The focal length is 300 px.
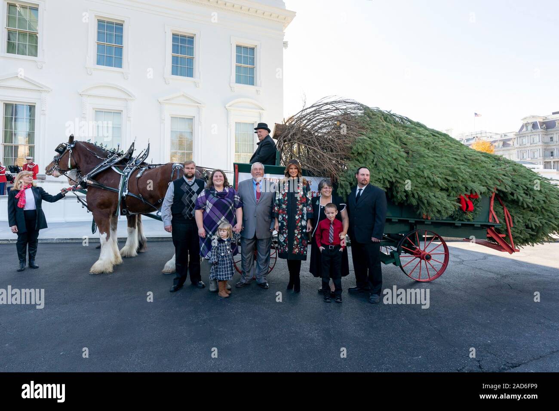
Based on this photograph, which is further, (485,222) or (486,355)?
(485,222)

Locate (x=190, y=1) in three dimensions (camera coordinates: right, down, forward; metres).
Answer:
(-4.01, -9.20, 13.53)

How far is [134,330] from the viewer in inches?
134

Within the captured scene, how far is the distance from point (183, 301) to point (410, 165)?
3908 millimetres

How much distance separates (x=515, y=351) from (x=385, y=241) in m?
2.47

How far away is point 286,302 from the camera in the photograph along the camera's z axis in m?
4.29

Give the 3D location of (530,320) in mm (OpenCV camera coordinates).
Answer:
(3182, 1464, 3805)

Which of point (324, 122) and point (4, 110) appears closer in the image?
point (324, 122)

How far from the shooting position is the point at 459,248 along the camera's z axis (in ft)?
28.9

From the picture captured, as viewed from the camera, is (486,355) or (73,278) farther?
(73,278)

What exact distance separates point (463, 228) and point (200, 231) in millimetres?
4210

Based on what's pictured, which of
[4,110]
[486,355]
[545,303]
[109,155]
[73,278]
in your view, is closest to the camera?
[486,355]

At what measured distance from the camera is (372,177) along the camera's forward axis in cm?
452

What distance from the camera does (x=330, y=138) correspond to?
15.7 ft

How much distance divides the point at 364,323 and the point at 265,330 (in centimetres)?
122

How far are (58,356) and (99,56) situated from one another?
43.9 ft

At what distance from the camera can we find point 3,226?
9984 millimetres

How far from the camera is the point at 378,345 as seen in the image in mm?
3111

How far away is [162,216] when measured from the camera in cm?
464

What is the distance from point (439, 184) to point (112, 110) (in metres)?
12.8

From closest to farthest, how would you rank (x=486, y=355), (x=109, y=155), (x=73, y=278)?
(x=486, y=355) < (x=73, y=278) < (x=109, y=155)

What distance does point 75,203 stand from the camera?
11398 millimetres

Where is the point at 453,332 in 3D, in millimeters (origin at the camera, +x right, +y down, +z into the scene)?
(2006, 1460, 3459)
